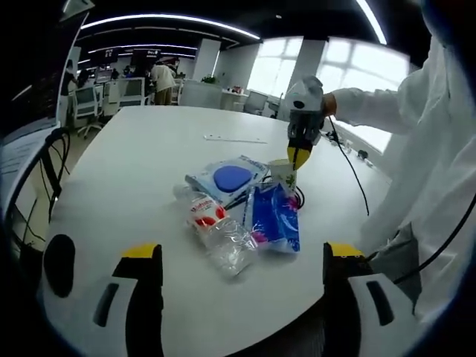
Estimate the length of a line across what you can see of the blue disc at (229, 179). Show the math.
True size ≈ 9.2 cm
Edges: (213, 179), (251, 179)
Size in pixels = 251 − 213 = 38 px
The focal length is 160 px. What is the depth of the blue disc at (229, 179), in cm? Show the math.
Distance from the camera = focal length × true size / size in pixels = 160 × 9.2 / 38 = 38.7 cm
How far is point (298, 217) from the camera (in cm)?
33.5
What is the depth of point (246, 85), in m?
4.323
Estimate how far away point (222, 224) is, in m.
0.204
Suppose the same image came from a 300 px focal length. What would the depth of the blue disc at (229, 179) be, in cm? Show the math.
Distance from the camera = focal length × true size / size in pixels = 300 × 9.2 / 38 = 72.6 cm
